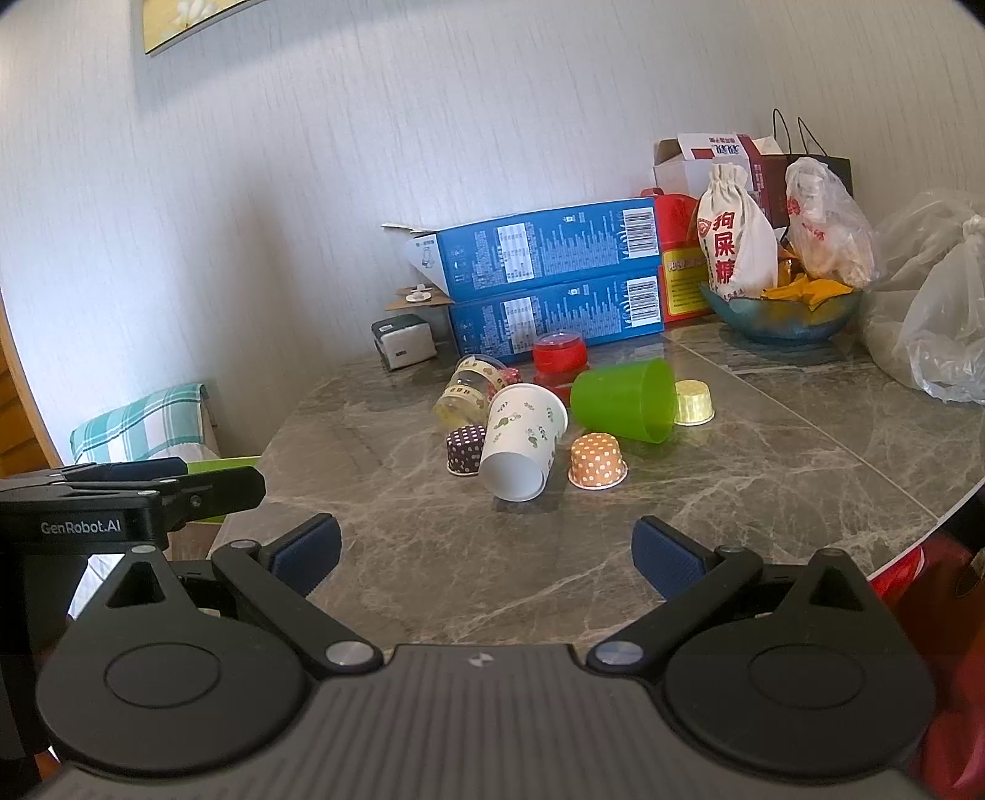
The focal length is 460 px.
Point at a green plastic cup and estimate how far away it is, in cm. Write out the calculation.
Position in the image: (625, 400)
Edges: (619, 364), (628, 439)
Apparent span = √((628 − 619)² + (439 − 364)²) = 76 px
Real span ≈ 6.5 cm
Depth = focal length × real span / apparent span = 460 × 6.5 / 76 = 39.3 cm
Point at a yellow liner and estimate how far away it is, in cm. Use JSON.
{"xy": [694, 404], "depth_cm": 39.6}
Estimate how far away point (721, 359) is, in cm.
51.2
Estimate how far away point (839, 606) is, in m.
0.063
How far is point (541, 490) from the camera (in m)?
0.345
